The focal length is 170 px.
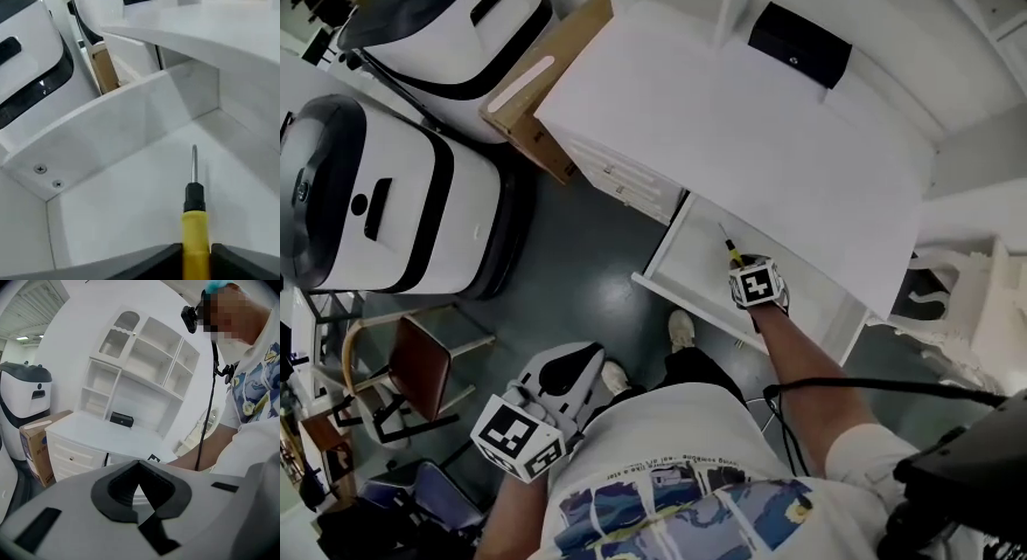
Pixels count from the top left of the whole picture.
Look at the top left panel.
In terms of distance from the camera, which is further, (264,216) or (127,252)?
(127,252)

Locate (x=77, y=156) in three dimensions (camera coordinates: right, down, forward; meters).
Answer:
(-0.072, 0.017, 0.199)

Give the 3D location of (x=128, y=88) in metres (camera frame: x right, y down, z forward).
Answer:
(-0.014, -0.055, 0.187)

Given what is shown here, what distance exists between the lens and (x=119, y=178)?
196 mm

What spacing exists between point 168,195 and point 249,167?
8.9cm

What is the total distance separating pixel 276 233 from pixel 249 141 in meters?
0.110

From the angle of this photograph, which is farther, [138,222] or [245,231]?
[138,222]

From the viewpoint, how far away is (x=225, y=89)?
20.0 cm

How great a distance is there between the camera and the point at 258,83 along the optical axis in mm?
66

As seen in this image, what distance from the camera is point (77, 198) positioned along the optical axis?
0.649 ft

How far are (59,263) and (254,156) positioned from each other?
0.236m

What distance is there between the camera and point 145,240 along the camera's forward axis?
5.27 inches

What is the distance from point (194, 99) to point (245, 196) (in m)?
0.139

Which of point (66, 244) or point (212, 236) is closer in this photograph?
point (212, 236)

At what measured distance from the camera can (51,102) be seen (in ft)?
2.626

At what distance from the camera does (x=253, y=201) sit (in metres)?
0.118

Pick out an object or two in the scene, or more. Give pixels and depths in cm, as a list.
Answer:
- screwdriver (195,269): 8.0 cm
- open drawer (121,209): 16.6 cm

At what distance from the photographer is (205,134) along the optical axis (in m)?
0.199
